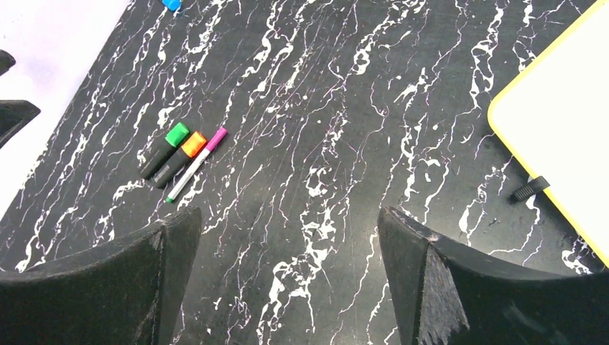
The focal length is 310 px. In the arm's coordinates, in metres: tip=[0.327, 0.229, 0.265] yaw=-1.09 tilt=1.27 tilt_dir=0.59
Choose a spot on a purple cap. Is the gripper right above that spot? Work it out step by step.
Purple cap: pixel (220, 133)
Spot straight below the gripper: (364, 263)
Error right in the image ≈ -0.200 m
Error up in the image ≈ 0.200 m
Image right, in the arm's axes = (cos(yaw), sin(yaw)) = (cos(-1.09), sin(-1.09)) = (0.462, -0.887)
Image up, in the arm's axes = (-sin(yaw), cos(yaw)) = (0.887, 0.462)
Move = error right × image right + error up × image up = -0.200 × (0.462, -0.887) + 0.200 × (0.887, 0.462) = (0.085, 0.270) m
New position = tip + move = (0.327, 0.229) + (0.085, 0.270) = (0.412, 0.499) m
Length of the move = √(0.085² + 0.270²) = 0.283 m
Lined up (within 0.02 m)? 0.283 ≥ 0.02, so no
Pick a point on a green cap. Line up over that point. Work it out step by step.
Green cap: pixel (178, 133)
Spot straight below the gripper: (364, 263)
Error right in the image ≈ -0.275 m
Error up in the image ≈ 0.211 m
Image right, in the arm's axes = (cos(yaw), sin(yaw)) = (cos(-1.09), sin(-1.09)) = (0.462, -0.887)
Image up, in the arm's axes = (-sin(yaw), cos(yaw)) = (0.887, 0.462)
Move = error right × image right + error up × image up = -0.275 × (0.462, -0.887) + 0.211 × (0.887, 0.462) = (0.060, 0.341) m
New position = tip + move = (0.327, 0.229) + (0.060, 0.341) = (0.387, 0.570) m
Length of the move = √(0.060² + 0.341²) = 0.346 m
Lined up to begin with (within 0.02 m)? 0.346 ≥ 0.02, so no
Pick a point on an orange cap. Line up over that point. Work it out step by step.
Orange cap: pixel (193, 145)
Spot straight below the gripper: (364, 263)
Error right in the image ≈ -0.243 m
Error up in the image ≈ 0.184 m
Image right, in the arm's axes = (cos(yaw), sin(yaw)) = (cos(-1.09), sin(-1.09)) = (0.462, -0.887)
Image up, in the arm's axes = (-sin(yaw), cos(yaw)) = (0.887, 0.462)
Move = error right × image right + error up × image up = -0.243 × (0.462, -0.887) + 0.184 × (0.887, 0.462) = (0.051, 0.301) m
New position = tip + move = (0.327, 0.229) + (0.051, 0.301) = (0.378, 0.530) m
Length of the move = √(0.051² + 0.301²) = 0.305 m
Lined up to begin with (within 0.02 m)? 0.305 ≥ 0.02, so no
